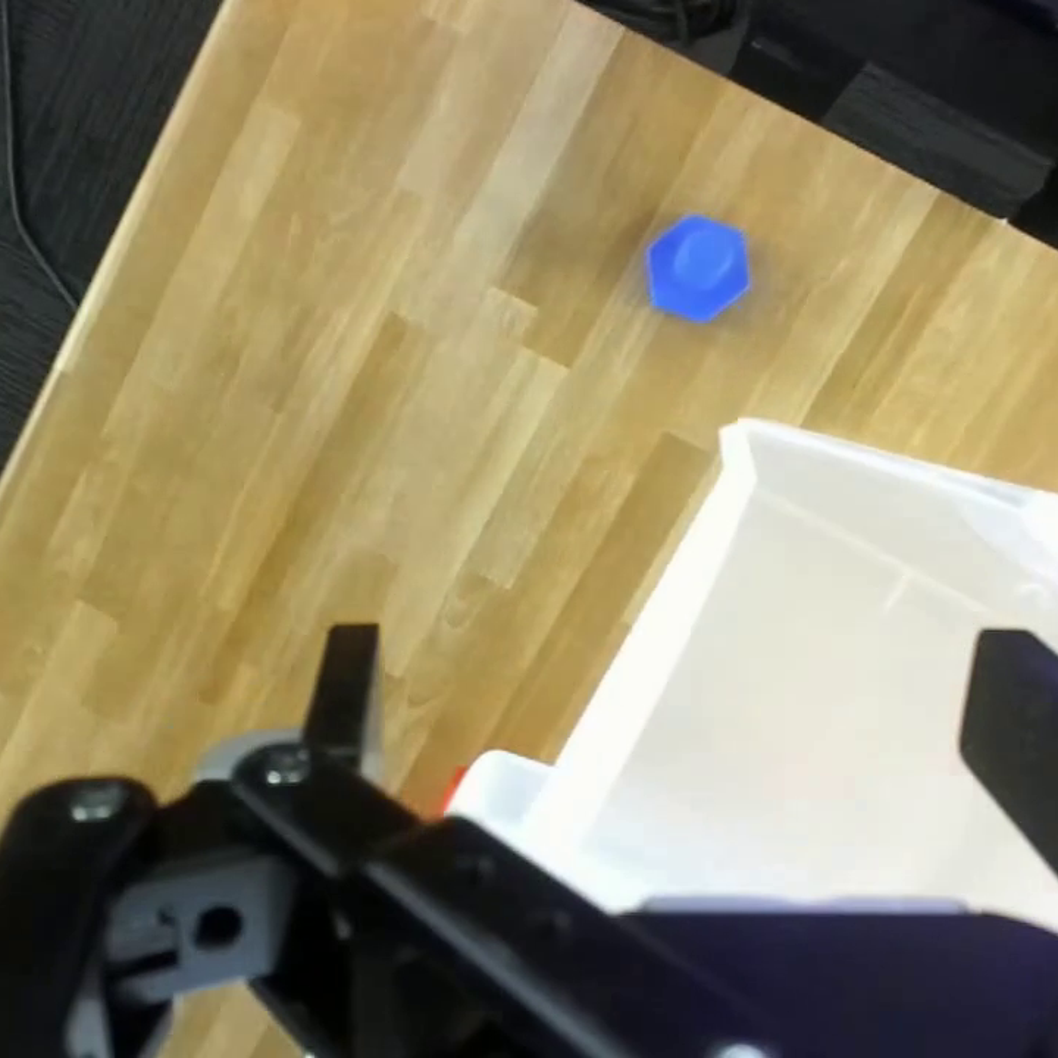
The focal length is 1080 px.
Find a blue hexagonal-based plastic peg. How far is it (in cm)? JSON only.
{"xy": [697, 252], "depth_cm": 49.0}
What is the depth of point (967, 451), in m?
0.509
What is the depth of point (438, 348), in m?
0.539
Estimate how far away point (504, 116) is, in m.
0.522
